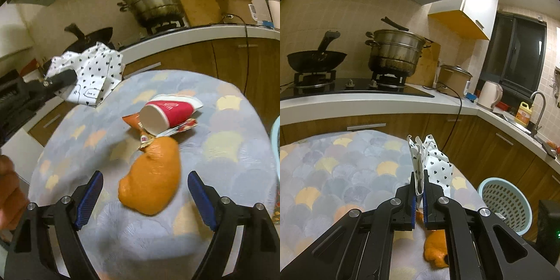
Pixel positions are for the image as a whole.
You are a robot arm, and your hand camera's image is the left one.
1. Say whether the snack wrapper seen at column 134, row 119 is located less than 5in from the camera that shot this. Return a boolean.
false
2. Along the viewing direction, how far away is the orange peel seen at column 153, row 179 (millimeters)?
~119mm
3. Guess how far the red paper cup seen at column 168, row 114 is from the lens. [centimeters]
~16.2cm
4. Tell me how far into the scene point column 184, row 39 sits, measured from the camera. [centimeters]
~34.4cm
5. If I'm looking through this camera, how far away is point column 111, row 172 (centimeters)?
~19.4cm
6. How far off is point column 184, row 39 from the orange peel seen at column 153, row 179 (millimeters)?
~466mm
